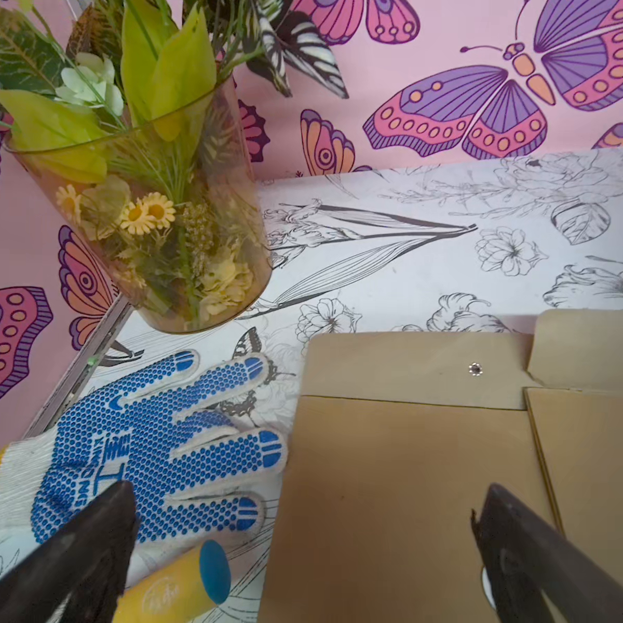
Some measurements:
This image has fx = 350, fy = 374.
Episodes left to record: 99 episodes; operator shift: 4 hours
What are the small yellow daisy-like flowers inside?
The see-through amber vase
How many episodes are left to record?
99 episodes
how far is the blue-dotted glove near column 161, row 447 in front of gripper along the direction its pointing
11.0 centimeters
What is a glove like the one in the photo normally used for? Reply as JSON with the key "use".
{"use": "protecting the hand and improving grip during work"}
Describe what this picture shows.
A work glove, a yellow cylindrical object with a blue end, a brown cardboard-like item and a clear amber vase of plants sit on a floral-patterned surface in front of a pink butterfly-patterned backdrop.
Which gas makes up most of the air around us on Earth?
Nitrogen
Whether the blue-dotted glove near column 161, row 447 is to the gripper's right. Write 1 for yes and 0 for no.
0
